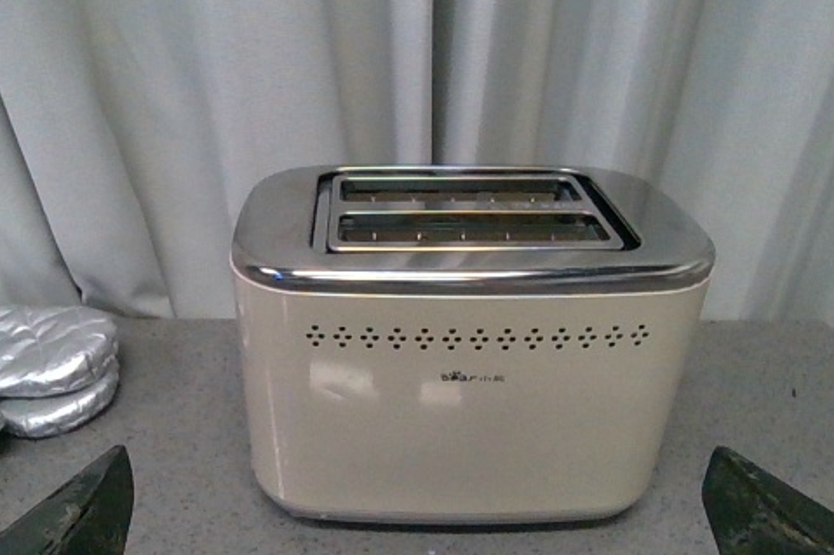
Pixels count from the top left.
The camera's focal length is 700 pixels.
Determine the physical width of the toaster located at [465, 336]. Answer: 22.8 centimeters
How far is the toaster located at [465, 336] from me, looking through this camera? Answer: 33.4 centimeters
